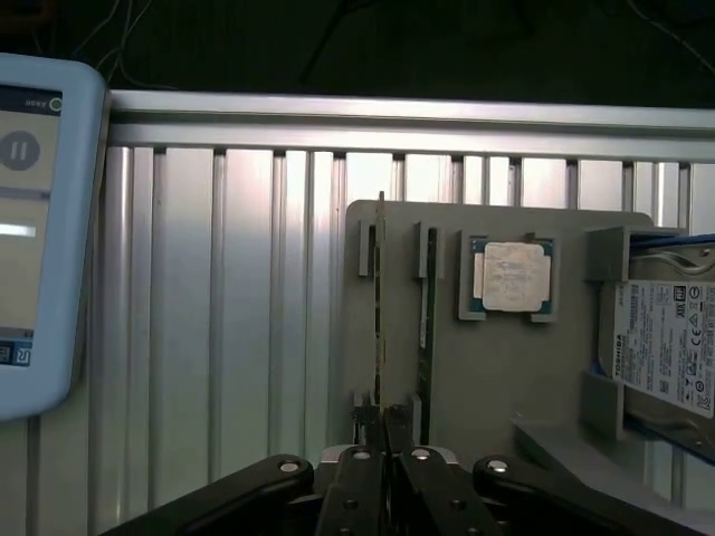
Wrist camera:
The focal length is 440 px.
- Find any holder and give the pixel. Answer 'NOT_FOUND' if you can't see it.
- (502, 392)
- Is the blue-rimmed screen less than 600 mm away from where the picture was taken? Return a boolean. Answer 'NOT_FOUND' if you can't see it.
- true
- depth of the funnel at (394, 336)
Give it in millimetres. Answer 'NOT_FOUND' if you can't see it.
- NOT_FOUND
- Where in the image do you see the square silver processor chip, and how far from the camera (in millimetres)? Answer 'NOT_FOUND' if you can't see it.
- (511, 276), 277 mm
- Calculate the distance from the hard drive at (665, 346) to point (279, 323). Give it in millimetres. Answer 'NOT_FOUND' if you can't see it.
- 221 mm
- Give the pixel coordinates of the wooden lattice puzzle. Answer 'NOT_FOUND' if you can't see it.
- NOT_FOUND
